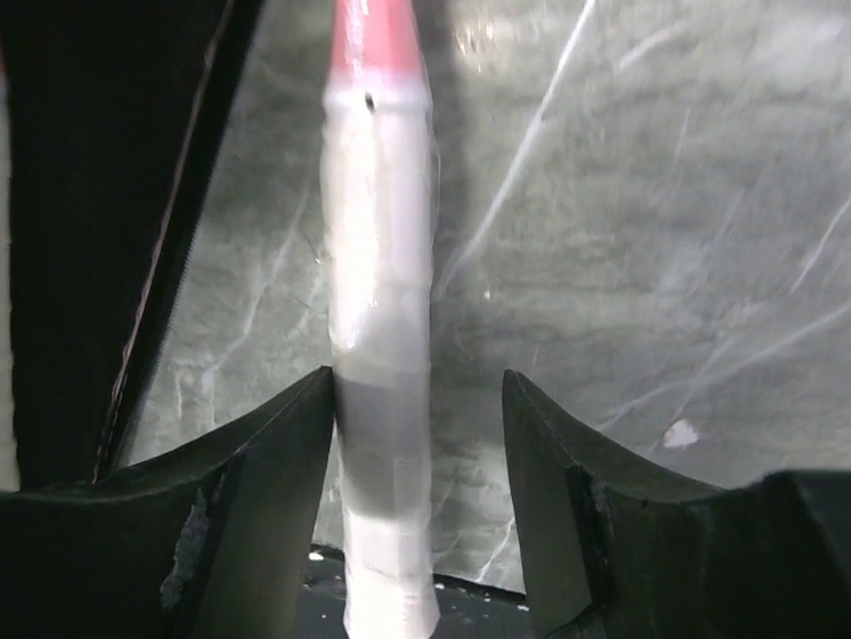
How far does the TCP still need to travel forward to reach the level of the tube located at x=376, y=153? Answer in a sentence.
The forward distance from the fingertips along the tool axis to the tube located at x=376, y=153 is 2.1 cm.
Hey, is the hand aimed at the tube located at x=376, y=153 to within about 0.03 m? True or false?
false
